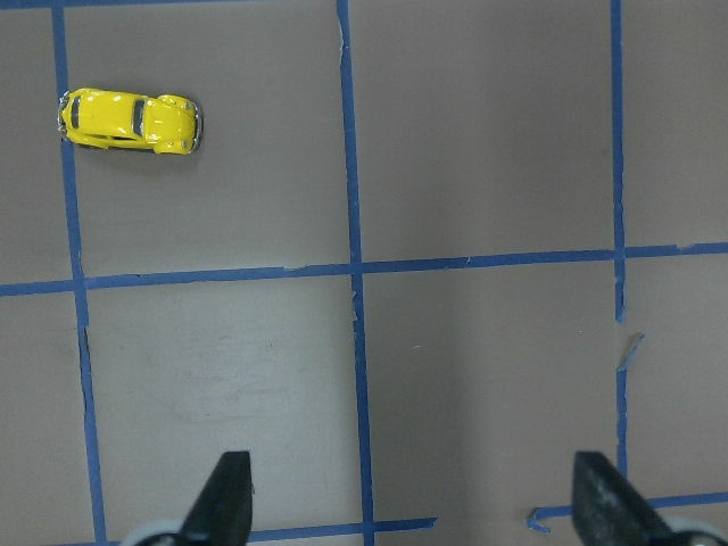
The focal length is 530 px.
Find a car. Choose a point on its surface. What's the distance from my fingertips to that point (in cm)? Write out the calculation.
Where the fingertips would meet: pixel (407, 463), depth ≈ 16.0 cm
Car: pixel (97, 118), depth ≈ 42.7 cm
Ahead = object depth - fingertip depth = 42.7 - 16.0 = 26.7 cm
Right of the fingertips ≈ -23.3 cm
Down from the fingertips ≈ -18.3 cm
Distance = √(ahead² + right² + down²) = √(26.7² + (-23.3)² + (-18.3)²) = 39.9 cm
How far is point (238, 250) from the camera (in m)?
0.466
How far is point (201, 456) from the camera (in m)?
0.476
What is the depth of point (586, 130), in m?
0.476
